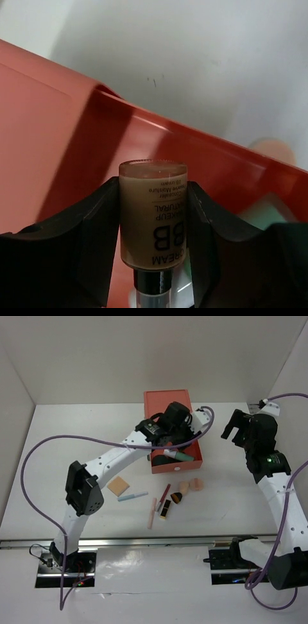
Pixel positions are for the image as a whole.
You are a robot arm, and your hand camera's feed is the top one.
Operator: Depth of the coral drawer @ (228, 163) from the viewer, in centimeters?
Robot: Approx. 18.9 cm.
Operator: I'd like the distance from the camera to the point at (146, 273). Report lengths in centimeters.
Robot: Approx. 12.7 cm.
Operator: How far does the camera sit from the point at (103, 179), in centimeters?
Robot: Approx. 20.7 cm.
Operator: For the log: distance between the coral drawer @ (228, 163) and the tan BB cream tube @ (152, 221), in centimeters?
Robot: Approx. 9.1 cm.
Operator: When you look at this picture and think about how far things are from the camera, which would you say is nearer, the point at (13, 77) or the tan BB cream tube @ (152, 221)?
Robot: The tan BB cream tube @ (152, 221).
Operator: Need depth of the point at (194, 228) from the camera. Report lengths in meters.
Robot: Approx. 0.098 m.
